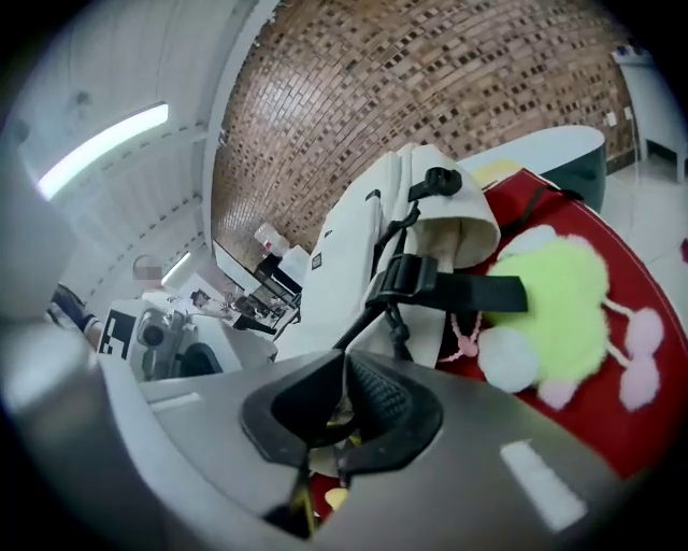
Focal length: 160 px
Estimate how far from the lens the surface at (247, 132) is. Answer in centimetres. About 113.6 centimetres.
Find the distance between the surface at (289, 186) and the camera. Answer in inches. About 57.9 inches.
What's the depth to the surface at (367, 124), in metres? About 0.879 metres.
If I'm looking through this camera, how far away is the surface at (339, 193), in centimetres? About 135.7 centimetres.
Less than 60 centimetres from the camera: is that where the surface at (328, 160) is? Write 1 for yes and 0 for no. 0
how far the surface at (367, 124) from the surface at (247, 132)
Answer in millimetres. About 1176 millimetres.
